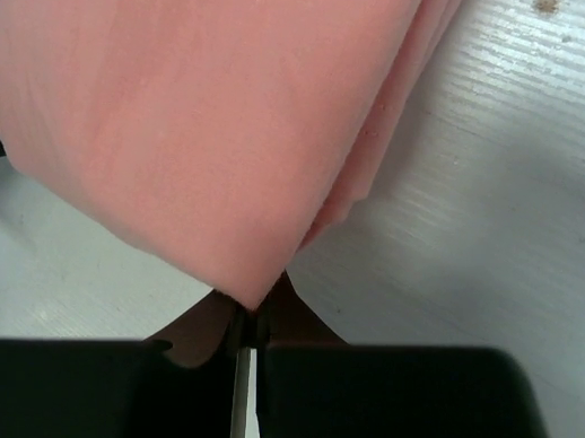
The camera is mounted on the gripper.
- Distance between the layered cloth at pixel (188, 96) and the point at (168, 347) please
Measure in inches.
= 2.8
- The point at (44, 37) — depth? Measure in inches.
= 5.3
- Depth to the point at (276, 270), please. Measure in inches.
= 4.4
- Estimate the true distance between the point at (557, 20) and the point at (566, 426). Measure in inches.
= 4.6
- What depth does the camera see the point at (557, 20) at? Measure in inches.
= 4.6
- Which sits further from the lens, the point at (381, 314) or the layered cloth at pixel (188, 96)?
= point at (381, 314)
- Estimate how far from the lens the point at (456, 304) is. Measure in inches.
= 5.6
